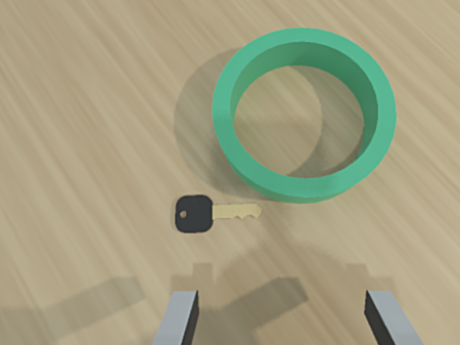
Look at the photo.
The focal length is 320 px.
Q1. How far are the pincers' tips from the key seen at (208, 213)? In centimetres, please. Round it.
A1. Estimated at 6 cm.

Q2. Looking at the gripper, is the roll of tape seen at (329, 60) off to its left or its right?
A2. Looks like right.

Q3. Tell me the gap between the fingertips and the spot at (273, 80). In centimetres, please. Round it.
A3. The spot at (273, 80) is 12 cm away.

Q4. Can you tell me how I should move the hand, sideways, vertically and forward or back, to get to the spot at (4, 19)? In centimetres, please. Round it.
A4. Travel 18 cm left, 13 cm up and 11 cm forward.

